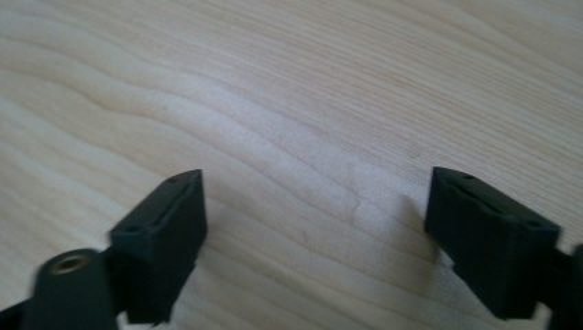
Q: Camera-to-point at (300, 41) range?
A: 13.6 cm
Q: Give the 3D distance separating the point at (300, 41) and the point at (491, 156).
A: 9.3 cm
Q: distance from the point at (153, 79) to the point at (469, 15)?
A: 15.1 cm
